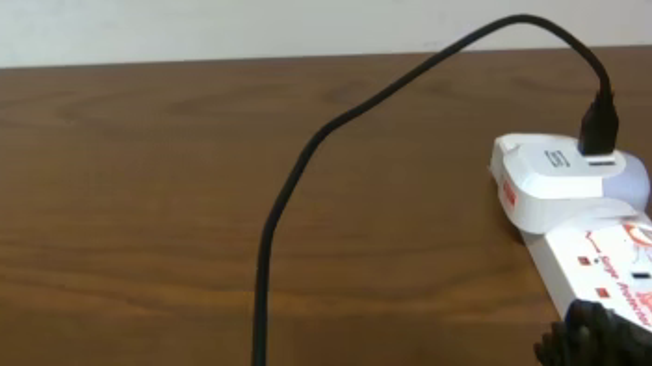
A string stretched from the spot at pixel (465, 103) to the spot at pixel (556, 160) would measure 17.3 centimeters.
The front-to-back separation from the spot at pixel (465, 103) back to the spot at pixel (365, 23) is 9.2 centimeters.
The spot at pixel (292, 173) and the spot at pixel (593, 296) sit about 20.5 centimeters from each other.
